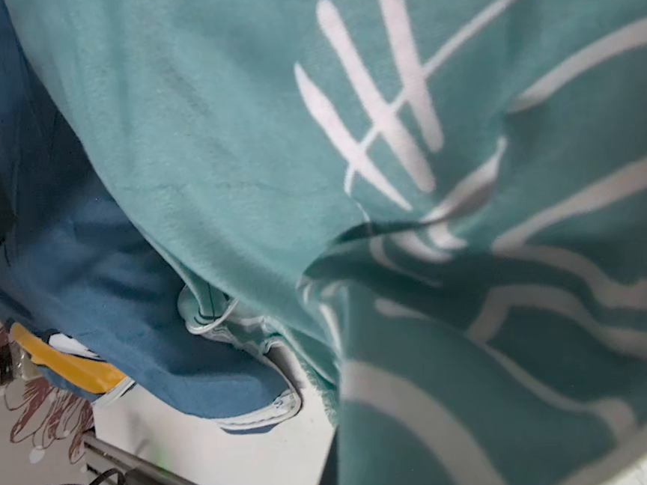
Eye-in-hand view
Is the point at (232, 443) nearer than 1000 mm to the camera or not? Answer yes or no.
yes
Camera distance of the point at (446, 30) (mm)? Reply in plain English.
Estimated at 65 mm.
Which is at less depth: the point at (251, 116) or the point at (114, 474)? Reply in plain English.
The point at (251, 116), I think.
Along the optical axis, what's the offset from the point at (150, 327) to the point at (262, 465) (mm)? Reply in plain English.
Around 70 mm, I think.
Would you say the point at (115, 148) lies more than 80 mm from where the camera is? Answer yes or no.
yes
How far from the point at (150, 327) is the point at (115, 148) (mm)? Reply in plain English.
It's about 194 mm.
